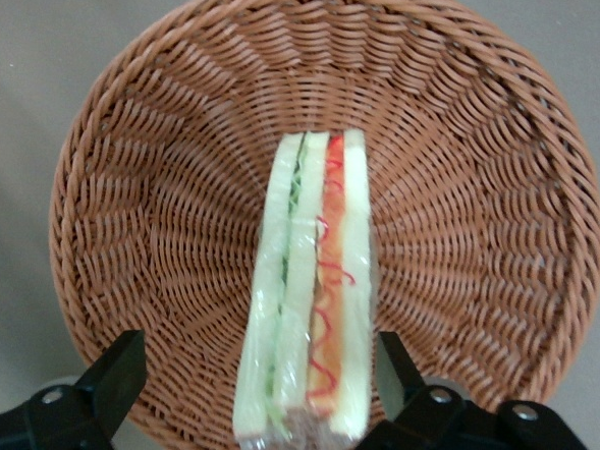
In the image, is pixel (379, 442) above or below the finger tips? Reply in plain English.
In the image, pixel (379, 442) is below the finger tips.
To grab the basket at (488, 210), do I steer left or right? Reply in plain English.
Hmm, right.
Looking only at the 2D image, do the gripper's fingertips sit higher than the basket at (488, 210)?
No.
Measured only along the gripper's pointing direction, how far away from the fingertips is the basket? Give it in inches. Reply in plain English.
3.2 inches along the approach axis.
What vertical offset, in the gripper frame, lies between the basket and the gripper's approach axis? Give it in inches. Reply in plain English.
Moving 1.6 inches up aligns it.
